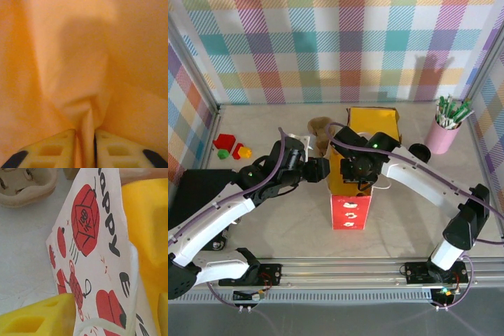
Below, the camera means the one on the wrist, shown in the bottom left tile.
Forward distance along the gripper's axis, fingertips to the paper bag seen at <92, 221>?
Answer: 64 millimetres
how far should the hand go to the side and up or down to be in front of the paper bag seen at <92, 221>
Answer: 17 millimetres to the left and 13 millimetres up
